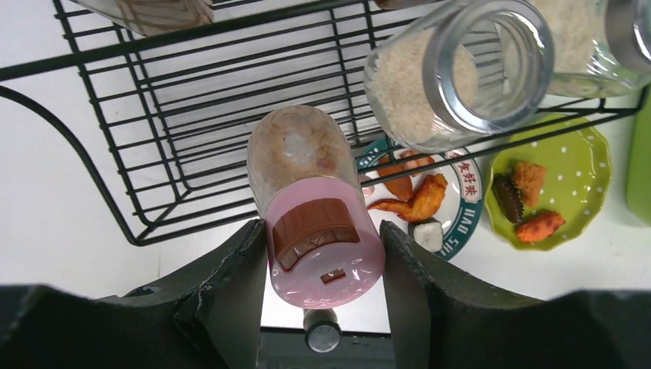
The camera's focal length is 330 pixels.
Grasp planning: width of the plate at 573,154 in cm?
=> about 18.7 centimeters
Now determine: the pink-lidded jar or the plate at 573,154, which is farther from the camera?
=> the plate
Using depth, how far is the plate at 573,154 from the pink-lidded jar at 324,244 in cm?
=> about 49.4 centimeters
